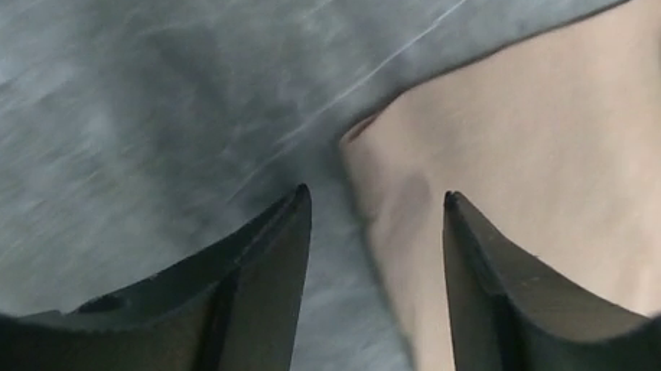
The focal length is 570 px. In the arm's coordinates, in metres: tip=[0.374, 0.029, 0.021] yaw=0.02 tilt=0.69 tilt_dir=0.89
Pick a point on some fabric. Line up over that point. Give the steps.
Fabric: at (576, 134)
Where the gripper would land: (357, 185)
Offset right in the image: about 0.078 m
Offset up in the image: about 0.003 m
Image right, in the arm's axes = (cos(yaw), sin(yaw)) = (cos(0.02), sin(0.02)) = (1.000, 0.020)
Image up, in the arm's axes = (-sin(yaw), cos(yaw)) = (-0.020, 1.000)
Move = offset right * image right + offset up * image up = 0.078 * (1.000, 0.020) + 0.003 * (-0.020, 1.000) = (0.078, 0.005) m
Goal = tip + move = (0.374, 0.029) + (0.078, 0.005) = (0.452, 0.034) m
Length of the move = sqrt(0.078^2 + 0.005^2) = 0.078 m
Already lined up (within 0.02 m)? 0.078 >= 0.02, so no
